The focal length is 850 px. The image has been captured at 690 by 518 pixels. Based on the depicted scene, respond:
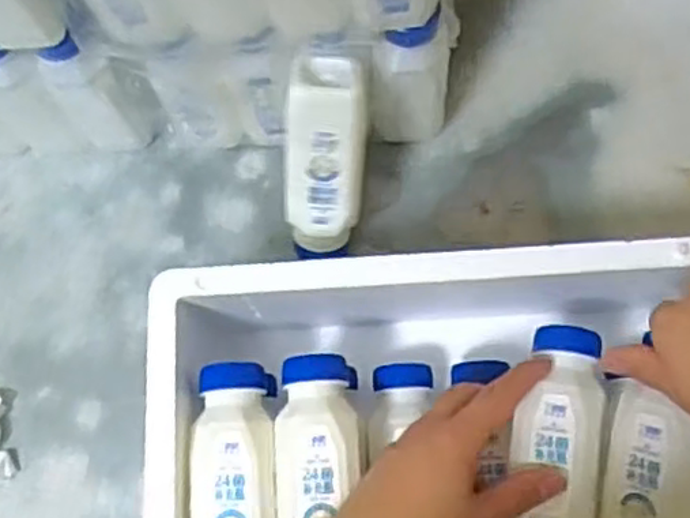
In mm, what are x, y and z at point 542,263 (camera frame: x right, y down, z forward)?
(119, 3, 516)

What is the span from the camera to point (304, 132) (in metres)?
0.529

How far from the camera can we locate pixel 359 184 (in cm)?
56.3

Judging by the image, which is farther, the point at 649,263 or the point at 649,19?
the point at 649,19

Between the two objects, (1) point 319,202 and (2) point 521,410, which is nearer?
(2) point 521,410

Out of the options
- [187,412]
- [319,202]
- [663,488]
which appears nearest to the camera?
[663,488]

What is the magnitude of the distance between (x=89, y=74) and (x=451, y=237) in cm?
27.8

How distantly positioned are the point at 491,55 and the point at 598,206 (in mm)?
146

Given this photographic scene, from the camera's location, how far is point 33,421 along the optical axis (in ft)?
2.006

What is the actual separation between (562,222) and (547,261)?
0.426 feet

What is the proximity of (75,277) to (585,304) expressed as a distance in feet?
1.217

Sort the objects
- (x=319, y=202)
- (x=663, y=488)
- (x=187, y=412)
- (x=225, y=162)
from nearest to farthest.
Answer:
(x=663, y=488), (x=187, y=412), (x=319, y=202), (x=225, y=162)

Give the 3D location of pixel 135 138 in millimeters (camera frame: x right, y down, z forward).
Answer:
(-160, -92, 651)

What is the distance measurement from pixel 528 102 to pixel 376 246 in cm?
16.5

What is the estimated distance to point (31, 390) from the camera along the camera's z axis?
61.5 cm

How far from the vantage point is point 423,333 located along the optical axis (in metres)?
0.591

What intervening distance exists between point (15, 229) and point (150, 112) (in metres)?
0.146

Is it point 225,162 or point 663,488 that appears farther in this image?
point 225,162

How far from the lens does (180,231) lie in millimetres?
647

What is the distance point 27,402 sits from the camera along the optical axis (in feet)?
2.013

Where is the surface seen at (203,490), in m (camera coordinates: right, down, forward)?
(-0.081, 0.131, 0.485)

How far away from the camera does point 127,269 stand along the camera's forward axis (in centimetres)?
64.3

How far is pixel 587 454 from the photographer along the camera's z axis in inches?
18.68
